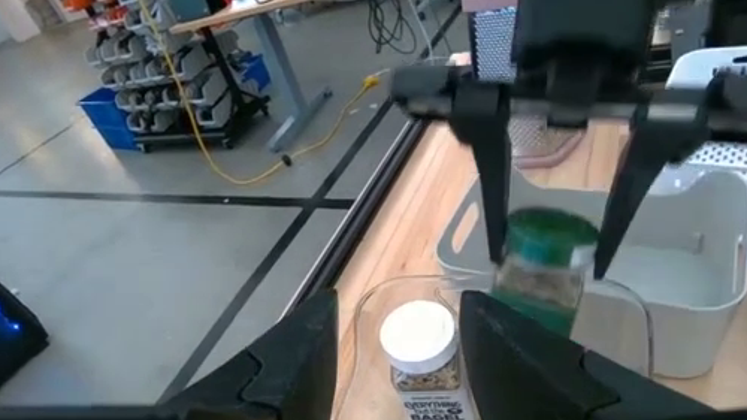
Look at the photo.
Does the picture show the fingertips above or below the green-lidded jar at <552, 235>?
below
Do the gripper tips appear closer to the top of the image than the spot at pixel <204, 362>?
yes
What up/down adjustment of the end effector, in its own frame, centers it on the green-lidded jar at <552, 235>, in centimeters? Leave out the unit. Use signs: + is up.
-2.2
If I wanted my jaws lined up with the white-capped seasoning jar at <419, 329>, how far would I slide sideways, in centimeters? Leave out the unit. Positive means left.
-2.5
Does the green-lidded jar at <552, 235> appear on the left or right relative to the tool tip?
right
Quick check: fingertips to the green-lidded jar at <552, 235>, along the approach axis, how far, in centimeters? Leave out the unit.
11.2
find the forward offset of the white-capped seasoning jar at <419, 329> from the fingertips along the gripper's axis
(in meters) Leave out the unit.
0.152
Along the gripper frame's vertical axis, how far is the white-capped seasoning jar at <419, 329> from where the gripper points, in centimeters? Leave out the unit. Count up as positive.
-9.6
